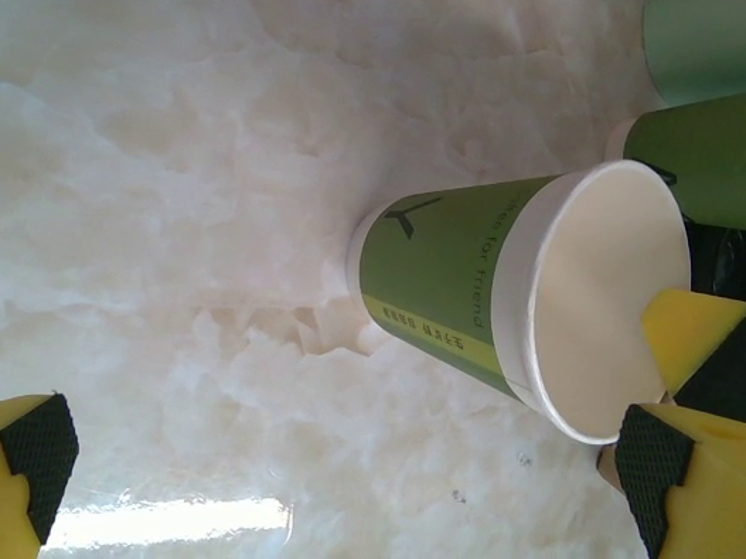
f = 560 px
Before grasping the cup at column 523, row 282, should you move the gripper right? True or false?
True
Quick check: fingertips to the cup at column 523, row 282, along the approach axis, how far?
6.2 cm
